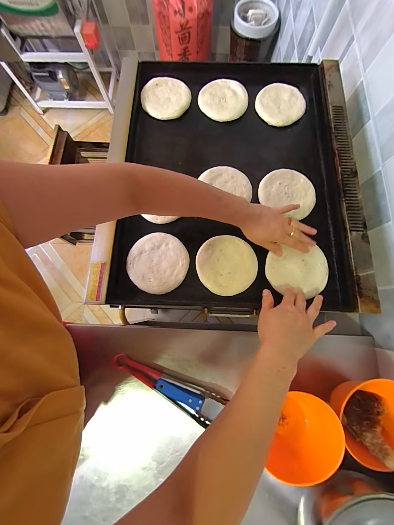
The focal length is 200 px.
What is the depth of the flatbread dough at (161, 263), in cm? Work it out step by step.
Endpoints: (126, 263), (189, 263)
Actual size ≈ 13.6 cm
Apparent size = 189 − 126 = 63 px
Depth = focal length × actual size / apparent size = 200 × 13.6 / 63 = 43.2 cm
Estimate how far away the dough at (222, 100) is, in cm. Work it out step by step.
Endpoints: (197, 100), (248, 100)
Actual size ≈ 13.7 cm
Apparent size = 248 − 197 = 51 px
Depth = focal length × actual size / apparent size = 200 × 13.7 / 51 = 53.7 cm
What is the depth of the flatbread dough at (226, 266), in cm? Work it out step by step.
Endpoints: (195, 266), (257, 266)
Actual size ≈ 13.5 cm
Apparent size = 257 − 195 = 62 px
Depth = focal length × actual size / apparent size = 200 × 13.5 / 62 = 43.5 cm
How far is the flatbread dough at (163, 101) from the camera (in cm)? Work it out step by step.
Endpoints: (140, 98), (191, 98)
Actual size ≈ 13.6 cm
Apparent size = 191 − 140 = 51 px
Depth = focal length × actual size / apparent size = 200 × 13.6 / 51 = 53.3 cm
